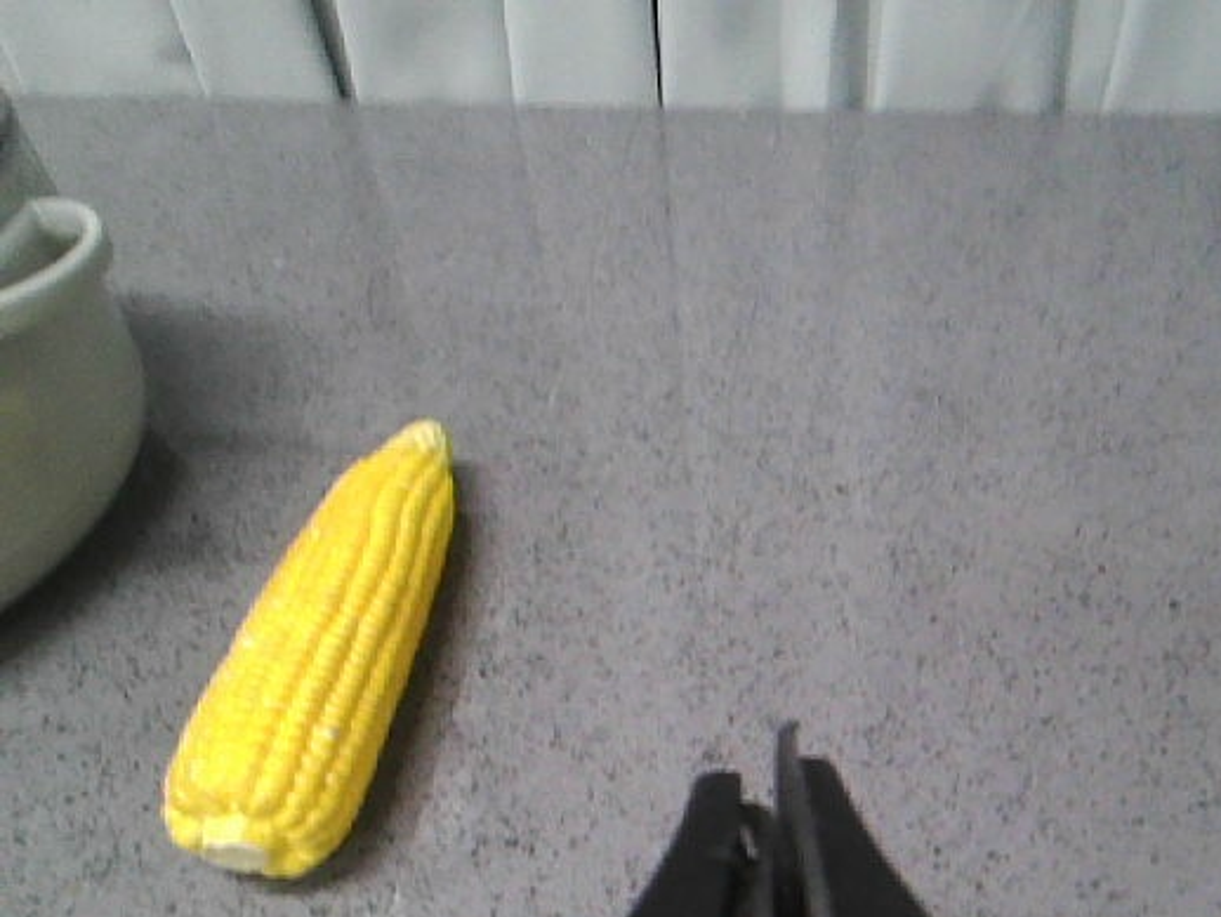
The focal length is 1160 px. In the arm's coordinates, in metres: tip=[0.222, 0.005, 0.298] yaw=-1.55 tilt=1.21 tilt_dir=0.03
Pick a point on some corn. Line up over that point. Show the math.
Corn: pixel (269, 776)
Where the gripper would land: below the picture
Error right in the picture ≈ -0.134 m
Error up in the picture ≈ 0.122 m
Picture right, in the arm's axes = (cos(yaw), sin(yaw)) = (cos(-1.55), sin(-1.55)) = (0.021, -1.000)
Picture up, in the arm's axes = (-sin(yaw), cos(yaw)) = (1.000, 0.021)
Move = error right * picture right + error up * picture up = -0.134 * (0.021, -1.000) + 0.122 * (1.000, 0.021) = (0.119, 0.137) m
Goal = tip + move = (0.222, 0.005) + (0.119, 0.137) = (0.341, 0.142) m
Length of the move = sqrt(0.119^2 + 0.137^2) = 0.181 m
Already lined up (within 0.02 m)? 0.181 >= 0.02, so no
